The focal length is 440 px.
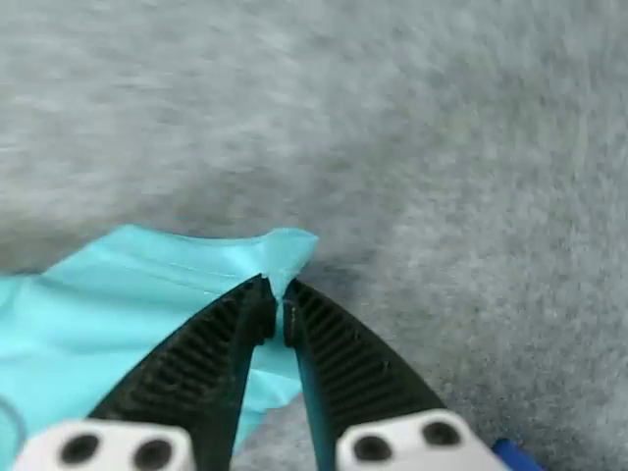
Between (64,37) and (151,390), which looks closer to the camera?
(151,390)

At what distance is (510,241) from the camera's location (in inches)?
8.30

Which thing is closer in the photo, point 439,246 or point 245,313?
point 245,313

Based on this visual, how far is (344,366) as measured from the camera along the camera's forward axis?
0.319ft

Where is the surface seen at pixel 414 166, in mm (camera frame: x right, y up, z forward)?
(49, 29, 205)

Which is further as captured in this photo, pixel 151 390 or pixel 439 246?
pixel 439 246

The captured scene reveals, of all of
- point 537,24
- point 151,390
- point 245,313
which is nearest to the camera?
point 151,390

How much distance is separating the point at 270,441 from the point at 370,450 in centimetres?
17.1

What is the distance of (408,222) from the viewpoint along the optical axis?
0.210 m

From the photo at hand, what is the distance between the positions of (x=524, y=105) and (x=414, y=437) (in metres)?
0.172

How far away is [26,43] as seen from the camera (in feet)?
0.646

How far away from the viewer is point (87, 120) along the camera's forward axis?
20.2 cm

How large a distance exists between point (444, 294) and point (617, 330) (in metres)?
0.087

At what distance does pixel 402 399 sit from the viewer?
87 millimetres

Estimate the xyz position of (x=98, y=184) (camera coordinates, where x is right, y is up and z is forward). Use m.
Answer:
(-0.097, 0.021, 0.208)

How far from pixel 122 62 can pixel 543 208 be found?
0.663 feet

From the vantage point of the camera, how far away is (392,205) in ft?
0.684

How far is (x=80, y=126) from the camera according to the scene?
0.203 m

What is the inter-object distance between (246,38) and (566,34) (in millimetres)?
139

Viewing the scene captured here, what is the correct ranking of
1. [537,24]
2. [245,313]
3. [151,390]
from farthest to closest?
[537,24], [245,313], [151,390]

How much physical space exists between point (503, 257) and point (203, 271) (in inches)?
5.50

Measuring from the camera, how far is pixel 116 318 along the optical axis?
184 millimetres

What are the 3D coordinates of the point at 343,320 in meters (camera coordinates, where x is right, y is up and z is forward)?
(0.009, -0.023, 0.113)
